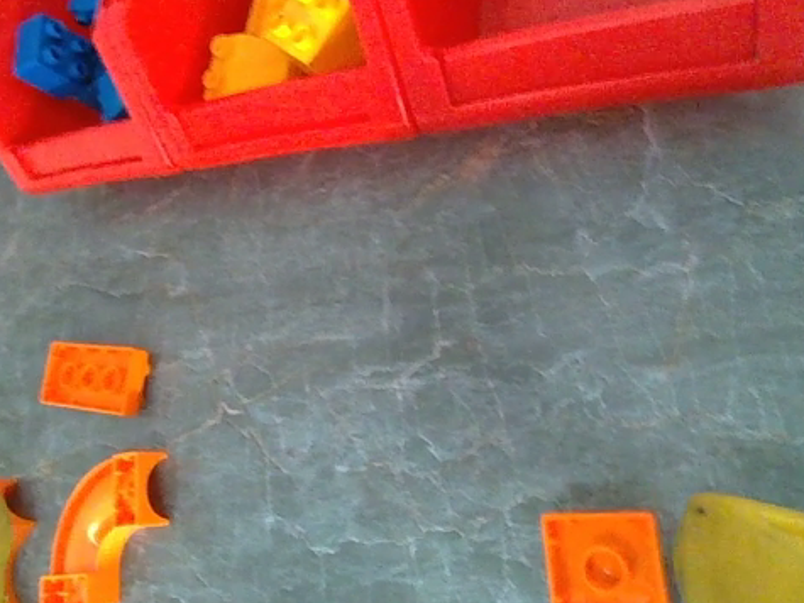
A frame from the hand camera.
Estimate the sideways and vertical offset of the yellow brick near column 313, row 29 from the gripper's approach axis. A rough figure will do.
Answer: Shift 0.01 metres to the left and 0.05 metres up.
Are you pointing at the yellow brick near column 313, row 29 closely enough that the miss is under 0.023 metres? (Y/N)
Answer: N.
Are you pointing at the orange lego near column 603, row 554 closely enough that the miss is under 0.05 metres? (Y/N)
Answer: N.
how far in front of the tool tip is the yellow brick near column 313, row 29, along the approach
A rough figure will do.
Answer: Still 0.21 metres.
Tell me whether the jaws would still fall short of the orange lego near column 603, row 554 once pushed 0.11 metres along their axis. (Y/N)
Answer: N.
